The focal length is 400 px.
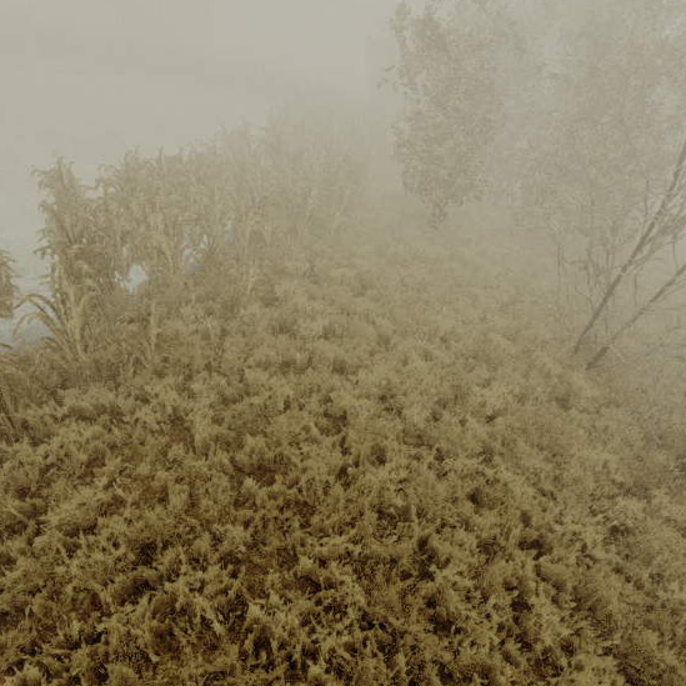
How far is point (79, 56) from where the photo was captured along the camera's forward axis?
98.7 feet

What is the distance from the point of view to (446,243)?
11695mm

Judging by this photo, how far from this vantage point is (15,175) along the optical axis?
13343 millimetres

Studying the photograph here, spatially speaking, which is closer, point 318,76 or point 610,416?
point 610,416

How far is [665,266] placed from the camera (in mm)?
13848

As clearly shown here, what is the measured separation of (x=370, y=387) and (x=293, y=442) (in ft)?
5.20

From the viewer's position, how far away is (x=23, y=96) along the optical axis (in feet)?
67.8

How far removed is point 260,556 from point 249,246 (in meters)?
7.23

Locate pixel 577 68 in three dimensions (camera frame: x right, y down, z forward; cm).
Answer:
(664, -772, 1113)

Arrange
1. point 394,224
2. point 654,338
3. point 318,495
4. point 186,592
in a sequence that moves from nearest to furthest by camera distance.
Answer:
point 186,592 < point 318,495 < point 654,338 < point 394,224

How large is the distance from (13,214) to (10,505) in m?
10.0

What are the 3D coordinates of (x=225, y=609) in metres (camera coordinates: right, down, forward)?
(-1.16, 2.65, 3.97)

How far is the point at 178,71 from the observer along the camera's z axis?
2991 cm

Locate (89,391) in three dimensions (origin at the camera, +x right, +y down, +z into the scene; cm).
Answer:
(-342, 67, 562)

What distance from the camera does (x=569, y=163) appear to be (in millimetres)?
12374

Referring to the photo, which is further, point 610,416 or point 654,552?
point 610,416

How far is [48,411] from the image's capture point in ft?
16.7

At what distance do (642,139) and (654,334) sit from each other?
5.87 metres

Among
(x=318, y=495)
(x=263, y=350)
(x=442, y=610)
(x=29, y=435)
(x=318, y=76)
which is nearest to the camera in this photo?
(x=442, y=610)

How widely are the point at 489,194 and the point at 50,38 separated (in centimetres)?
3115

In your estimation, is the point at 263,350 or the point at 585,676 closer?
the point at 585,676

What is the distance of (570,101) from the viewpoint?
38.0 ft

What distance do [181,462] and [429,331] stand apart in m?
5.23
